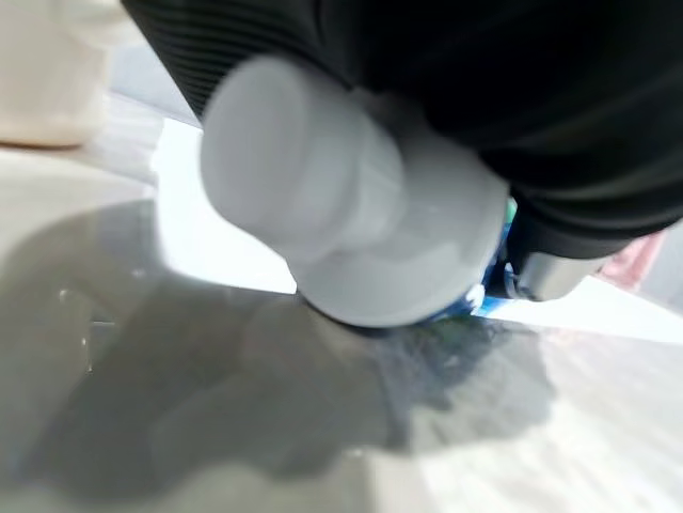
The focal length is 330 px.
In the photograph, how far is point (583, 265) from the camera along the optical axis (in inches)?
4.69

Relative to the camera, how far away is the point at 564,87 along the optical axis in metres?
0.07

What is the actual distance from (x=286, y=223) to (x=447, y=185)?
4.7 centimetres

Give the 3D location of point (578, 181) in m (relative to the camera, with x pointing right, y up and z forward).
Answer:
(0.062, 0.026, 0.087)

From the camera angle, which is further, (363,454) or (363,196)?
(363,454)

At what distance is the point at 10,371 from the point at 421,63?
124 mm

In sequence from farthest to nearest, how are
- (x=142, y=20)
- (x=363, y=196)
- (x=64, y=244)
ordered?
(x=64, y=244) → (x=142, y=20) → (x=363, y=196)

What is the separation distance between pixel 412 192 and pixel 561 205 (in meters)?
0.05

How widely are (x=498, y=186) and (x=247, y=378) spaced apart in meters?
0.10

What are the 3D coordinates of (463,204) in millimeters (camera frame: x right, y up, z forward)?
(32, 20, 90)

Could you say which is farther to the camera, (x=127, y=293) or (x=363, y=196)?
(x=127, y=293)

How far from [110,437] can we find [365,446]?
0.07 metres

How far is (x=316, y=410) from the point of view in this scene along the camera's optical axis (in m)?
0.12

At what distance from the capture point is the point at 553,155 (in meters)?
0.09

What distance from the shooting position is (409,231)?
0.297 feet

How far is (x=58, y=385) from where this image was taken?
0.08 m

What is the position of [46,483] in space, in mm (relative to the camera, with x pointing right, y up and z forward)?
(-61, -42, 67)

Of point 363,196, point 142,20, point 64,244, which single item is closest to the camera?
point 363,196

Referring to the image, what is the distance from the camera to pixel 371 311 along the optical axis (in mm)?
119

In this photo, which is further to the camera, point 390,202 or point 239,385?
point 239,385

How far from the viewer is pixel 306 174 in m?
0.06

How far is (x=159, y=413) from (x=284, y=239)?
6.3cm

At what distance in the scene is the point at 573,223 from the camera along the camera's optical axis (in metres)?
0.10
